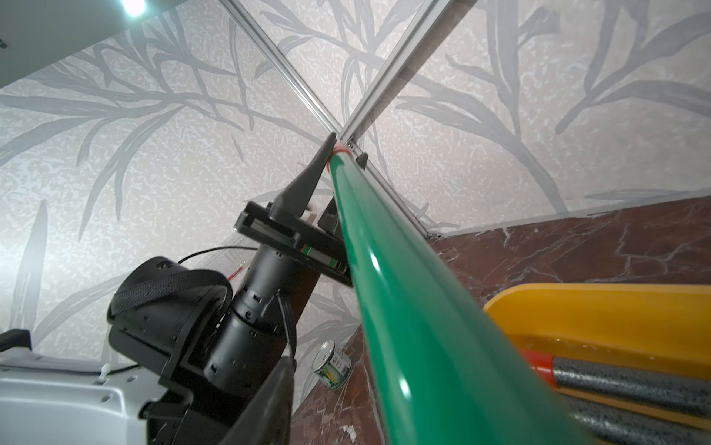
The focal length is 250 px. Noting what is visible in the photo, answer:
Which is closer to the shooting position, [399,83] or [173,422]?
[173,422]

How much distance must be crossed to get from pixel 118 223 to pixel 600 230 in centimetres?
92.0

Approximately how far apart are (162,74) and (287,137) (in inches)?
13.22

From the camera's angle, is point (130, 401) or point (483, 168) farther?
point (483, 168)

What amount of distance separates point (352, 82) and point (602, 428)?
65.4cm

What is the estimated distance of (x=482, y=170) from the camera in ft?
1.737

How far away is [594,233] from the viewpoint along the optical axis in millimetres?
361

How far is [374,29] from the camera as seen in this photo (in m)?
0.490

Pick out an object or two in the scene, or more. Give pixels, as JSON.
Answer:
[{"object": "green shaft", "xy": [404, 308]}]

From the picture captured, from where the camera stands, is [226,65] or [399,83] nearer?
[399,83]

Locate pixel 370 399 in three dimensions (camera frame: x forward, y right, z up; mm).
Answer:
(444, 41, -291)

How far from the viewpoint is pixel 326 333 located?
0.697 m

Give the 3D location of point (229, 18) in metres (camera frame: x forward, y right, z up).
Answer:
(0.717, -0.338, 0.551)

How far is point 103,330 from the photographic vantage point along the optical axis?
0.547 meters

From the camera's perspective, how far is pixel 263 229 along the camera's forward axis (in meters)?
0.180

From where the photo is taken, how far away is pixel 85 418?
18.4cm

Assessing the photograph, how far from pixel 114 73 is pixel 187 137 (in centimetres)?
20.5

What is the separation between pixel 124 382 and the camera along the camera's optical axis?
7.89 inches
